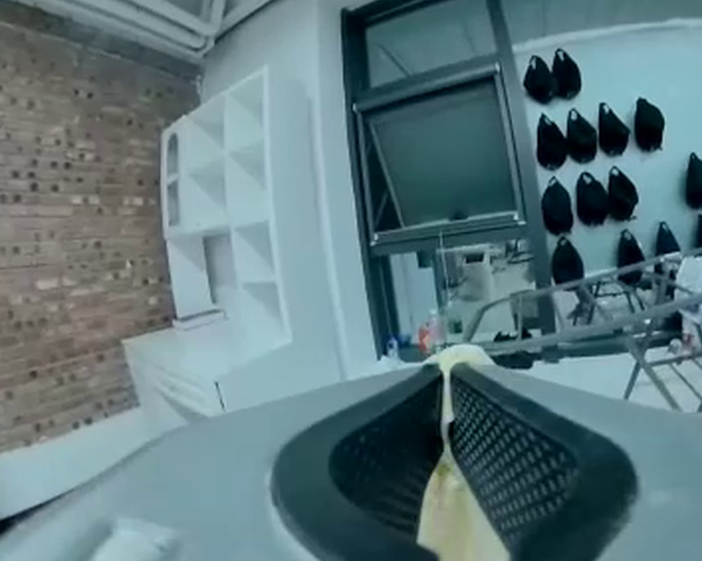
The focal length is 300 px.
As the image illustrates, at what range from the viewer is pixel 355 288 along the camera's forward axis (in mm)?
1663

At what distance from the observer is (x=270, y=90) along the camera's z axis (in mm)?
1175

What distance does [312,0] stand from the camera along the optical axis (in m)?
1.35

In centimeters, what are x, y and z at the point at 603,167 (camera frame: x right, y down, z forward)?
(115.9, -49.8, 99.4)

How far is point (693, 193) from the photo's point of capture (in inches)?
28.82

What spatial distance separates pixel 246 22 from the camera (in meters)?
1.69

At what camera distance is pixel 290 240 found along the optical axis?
130.8 cm

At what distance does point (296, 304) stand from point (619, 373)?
1.45 metres

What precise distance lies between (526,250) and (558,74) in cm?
93.5

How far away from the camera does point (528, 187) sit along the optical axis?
3.727ft

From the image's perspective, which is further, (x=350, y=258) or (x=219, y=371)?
(x=350, y=258)

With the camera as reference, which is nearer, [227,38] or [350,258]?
[350,258]

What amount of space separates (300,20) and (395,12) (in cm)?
62.4

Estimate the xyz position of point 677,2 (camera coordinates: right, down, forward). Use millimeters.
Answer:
(1642, -1455, 511)

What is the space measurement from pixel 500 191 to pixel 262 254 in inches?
50.63

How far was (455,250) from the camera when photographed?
1.67 meters

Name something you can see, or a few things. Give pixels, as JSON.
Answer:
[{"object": "drying rack", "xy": [607, 316]}]
